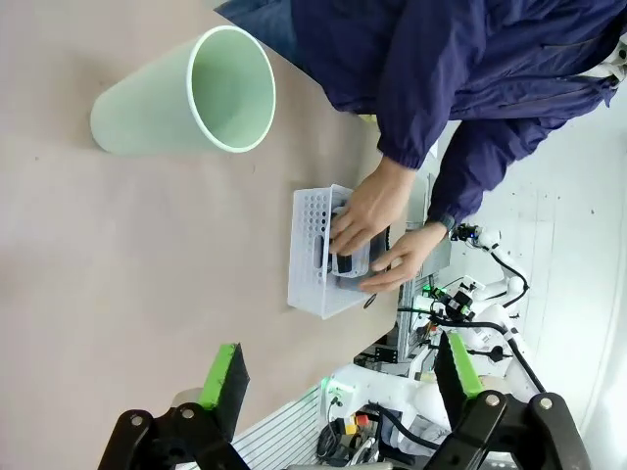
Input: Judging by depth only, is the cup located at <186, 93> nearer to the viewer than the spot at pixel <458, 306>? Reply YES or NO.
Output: YES
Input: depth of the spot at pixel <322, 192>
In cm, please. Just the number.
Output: 54.1
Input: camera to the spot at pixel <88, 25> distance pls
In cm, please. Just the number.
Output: 24.3
